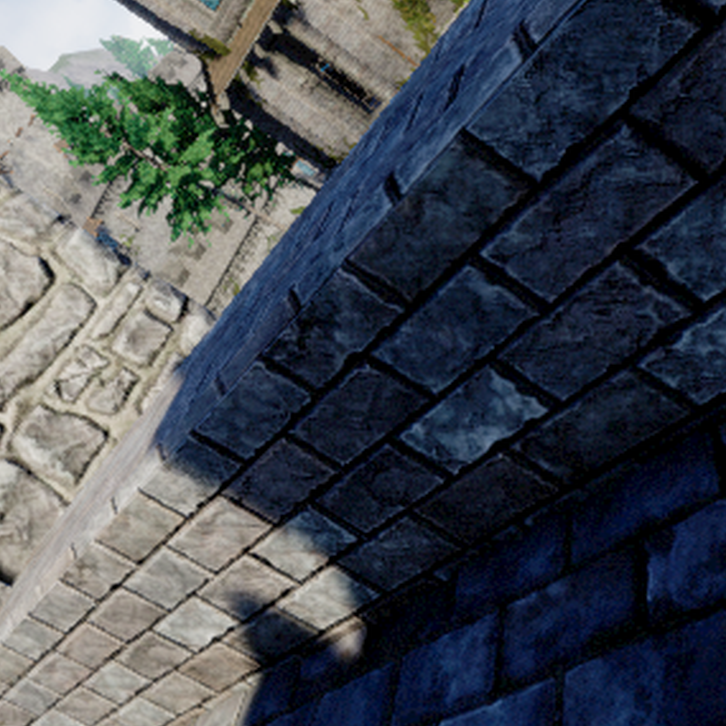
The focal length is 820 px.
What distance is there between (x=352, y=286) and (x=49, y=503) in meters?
4.46

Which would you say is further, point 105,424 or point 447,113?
point 105,424

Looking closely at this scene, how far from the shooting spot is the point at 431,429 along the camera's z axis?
7.73 feet

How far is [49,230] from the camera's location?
22.6 feet

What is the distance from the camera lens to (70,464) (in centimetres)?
600

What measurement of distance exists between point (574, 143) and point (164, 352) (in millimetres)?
5711

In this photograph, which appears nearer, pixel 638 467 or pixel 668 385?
pixel 668 385

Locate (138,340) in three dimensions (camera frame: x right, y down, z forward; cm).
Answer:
(-188, -23, 684)

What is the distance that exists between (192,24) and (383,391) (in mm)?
31017

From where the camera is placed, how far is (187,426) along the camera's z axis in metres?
2.66

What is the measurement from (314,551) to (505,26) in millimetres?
1934

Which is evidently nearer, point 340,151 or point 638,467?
point 638,467

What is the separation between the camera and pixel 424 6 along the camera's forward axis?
30.2 meters

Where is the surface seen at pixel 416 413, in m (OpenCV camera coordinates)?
(0.15, 0.13, 2.33)

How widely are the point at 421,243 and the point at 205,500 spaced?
1419 millimetres

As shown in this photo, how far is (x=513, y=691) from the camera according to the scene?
2252 millimetres

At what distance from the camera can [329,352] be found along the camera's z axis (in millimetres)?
2236

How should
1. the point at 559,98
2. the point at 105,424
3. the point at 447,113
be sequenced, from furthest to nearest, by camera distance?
the point at 105,424, the point at 447,113, the point at 559,98

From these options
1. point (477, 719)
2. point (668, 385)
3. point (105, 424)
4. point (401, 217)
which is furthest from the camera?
point (105, 424)

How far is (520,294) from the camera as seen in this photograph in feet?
6.37

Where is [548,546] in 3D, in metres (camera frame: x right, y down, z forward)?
(0.54, 0.51, 2.44)

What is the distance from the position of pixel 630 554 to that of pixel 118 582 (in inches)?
85.7

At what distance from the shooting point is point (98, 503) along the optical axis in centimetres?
351
